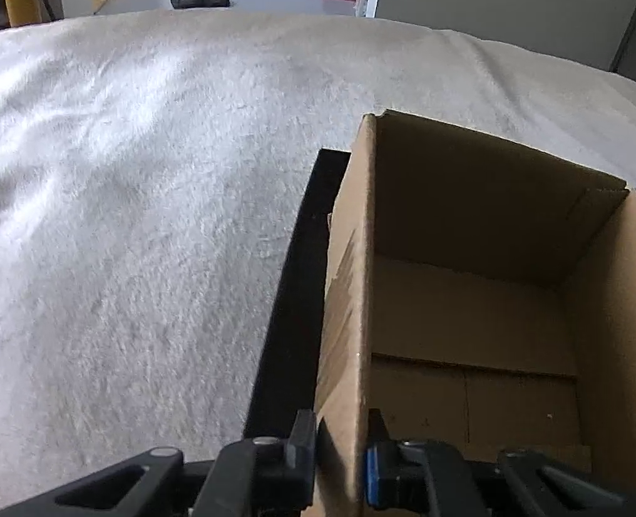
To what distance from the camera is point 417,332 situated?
0.745 feet

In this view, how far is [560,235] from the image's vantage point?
0.229m

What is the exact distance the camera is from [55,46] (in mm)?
532

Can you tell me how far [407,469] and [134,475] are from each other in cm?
5.7

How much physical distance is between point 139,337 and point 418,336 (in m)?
0.150

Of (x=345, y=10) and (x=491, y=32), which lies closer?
(x=491, y=32)

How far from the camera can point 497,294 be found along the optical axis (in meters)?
0.250

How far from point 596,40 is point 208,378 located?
5.953 feet

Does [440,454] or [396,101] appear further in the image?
[396,101]

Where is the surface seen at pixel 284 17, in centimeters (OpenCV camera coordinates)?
(-5.0, -34.0, 59.2)

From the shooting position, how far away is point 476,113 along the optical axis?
457 mm

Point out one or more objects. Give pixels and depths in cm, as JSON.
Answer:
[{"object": "black tray", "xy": [283, 330], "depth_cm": 23.2}, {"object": "white blanket", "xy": [64, 205], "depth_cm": 31.2}]

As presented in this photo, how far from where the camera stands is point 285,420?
20.9 centimetres

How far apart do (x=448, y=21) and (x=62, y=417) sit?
1629 mm

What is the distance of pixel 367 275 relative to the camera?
0.487 ft

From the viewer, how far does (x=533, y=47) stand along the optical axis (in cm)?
145.0

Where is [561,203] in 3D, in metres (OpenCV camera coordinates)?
(0.125, -0.031, 0.216)

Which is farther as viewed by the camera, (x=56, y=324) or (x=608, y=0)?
(x=608, y=0)
